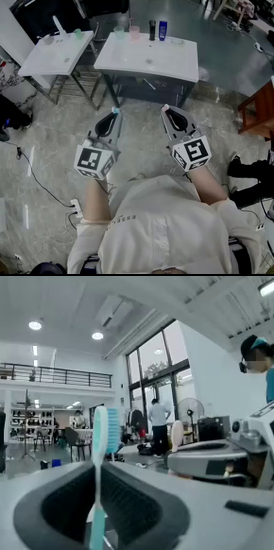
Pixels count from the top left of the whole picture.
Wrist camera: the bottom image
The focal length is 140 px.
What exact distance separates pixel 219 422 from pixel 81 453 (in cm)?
296.4

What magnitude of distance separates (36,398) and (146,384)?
4.66 metres

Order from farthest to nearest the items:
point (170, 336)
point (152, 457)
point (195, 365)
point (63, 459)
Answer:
point (170, 336)
point (195, 365)
point (152, 457)
point (63, 459)

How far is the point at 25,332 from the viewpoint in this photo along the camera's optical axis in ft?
13.14

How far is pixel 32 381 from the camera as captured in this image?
4.63 metres

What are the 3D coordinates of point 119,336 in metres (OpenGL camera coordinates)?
(-0.667, 3.392, -5.780)

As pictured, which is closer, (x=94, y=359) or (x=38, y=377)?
(x=38, y=377)

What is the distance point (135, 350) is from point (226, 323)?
4353 mm

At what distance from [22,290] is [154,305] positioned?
4534mm

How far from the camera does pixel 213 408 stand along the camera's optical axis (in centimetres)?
358.4

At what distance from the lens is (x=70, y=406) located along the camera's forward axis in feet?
20.35

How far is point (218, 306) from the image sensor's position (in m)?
1.89

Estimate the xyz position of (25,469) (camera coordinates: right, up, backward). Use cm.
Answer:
(-194.4, -112.1, -203.5)

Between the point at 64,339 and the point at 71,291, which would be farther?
the point at 64,339

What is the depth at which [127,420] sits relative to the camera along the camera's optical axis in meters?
6.18

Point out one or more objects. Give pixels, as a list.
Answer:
- teal brush (98, 502)

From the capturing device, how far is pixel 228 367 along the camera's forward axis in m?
3.19

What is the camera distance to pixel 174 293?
1554 mm
